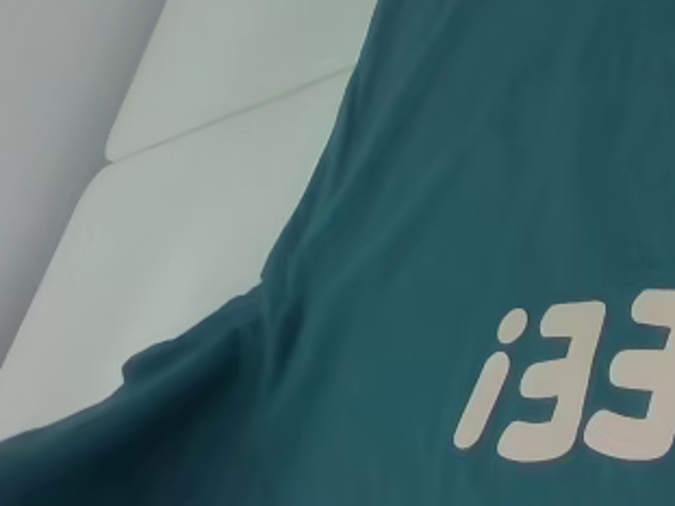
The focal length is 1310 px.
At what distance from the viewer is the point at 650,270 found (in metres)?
0.400

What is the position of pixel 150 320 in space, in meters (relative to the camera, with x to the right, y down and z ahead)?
(-0.099, 0.036, 0.706)

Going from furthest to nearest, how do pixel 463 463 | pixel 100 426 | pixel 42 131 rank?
pixel 42 131
pixel 100 426
pixel 463 463

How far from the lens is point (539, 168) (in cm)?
47.1

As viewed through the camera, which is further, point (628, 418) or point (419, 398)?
point (419, 398)

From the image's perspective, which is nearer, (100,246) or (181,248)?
(181,248)

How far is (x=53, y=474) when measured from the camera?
572mm

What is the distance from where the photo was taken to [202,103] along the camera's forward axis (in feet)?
2.595

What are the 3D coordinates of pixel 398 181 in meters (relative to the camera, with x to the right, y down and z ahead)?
(0.025, -0.030, 0.547)

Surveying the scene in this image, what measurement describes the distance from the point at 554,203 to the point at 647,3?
0.080 meters

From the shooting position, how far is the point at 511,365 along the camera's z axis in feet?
1.422

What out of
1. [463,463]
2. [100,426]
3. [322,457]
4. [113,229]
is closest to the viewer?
[463,463]

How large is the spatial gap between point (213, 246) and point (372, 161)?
14.2 centimetres

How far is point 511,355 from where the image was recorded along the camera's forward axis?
437 mm

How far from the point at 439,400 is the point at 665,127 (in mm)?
121

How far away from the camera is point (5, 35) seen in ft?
2.966

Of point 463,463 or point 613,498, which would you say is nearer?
point 613,498

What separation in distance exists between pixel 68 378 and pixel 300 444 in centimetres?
28.3

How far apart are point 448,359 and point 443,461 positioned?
0.040 metres

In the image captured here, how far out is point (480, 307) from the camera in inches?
18.19

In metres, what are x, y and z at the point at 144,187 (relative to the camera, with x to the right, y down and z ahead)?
(-0.118, -0.040, 0.808)

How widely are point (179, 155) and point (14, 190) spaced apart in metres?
0.175

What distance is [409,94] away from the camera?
22.52 inches
